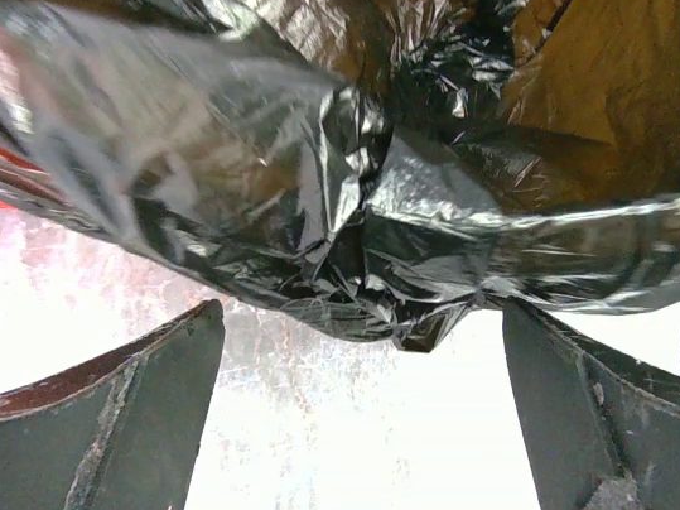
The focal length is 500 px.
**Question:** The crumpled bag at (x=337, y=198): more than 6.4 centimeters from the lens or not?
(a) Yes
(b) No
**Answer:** a

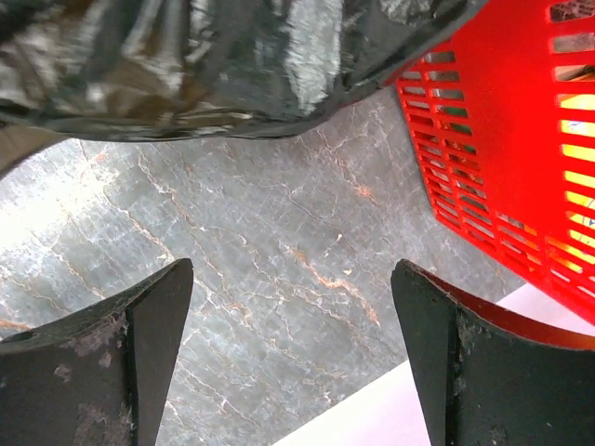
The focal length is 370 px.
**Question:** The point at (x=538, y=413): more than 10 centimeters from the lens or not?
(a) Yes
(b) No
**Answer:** b

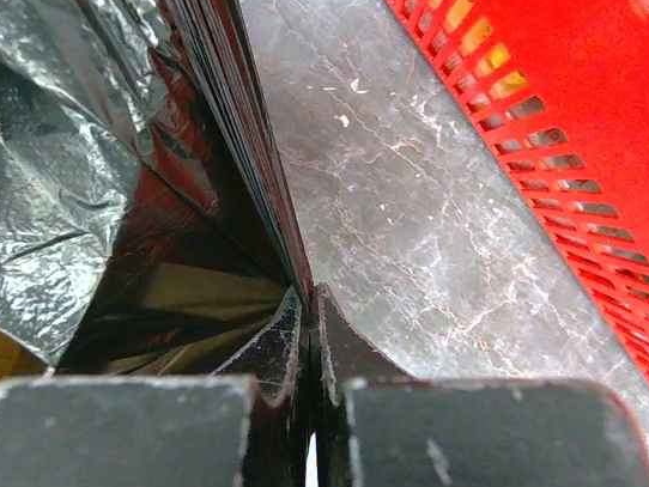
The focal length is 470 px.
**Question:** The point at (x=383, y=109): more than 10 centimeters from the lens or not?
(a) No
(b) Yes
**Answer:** b

